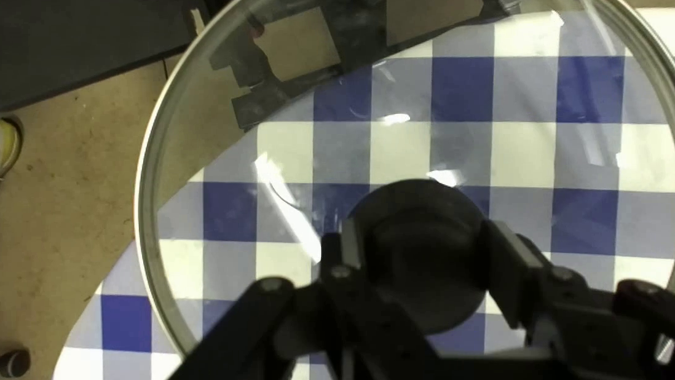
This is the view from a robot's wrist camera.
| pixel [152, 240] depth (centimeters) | 20.9 |
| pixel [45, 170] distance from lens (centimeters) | 111.8 |
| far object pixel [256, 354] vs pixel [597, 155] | pixel [597, 155] |
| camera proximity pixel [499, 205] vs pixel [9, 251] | pixel [499, 205] |
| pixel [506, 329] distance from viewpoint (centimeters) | 30.6 |
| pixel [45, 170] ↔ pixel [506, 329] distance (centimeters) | 117.4 |
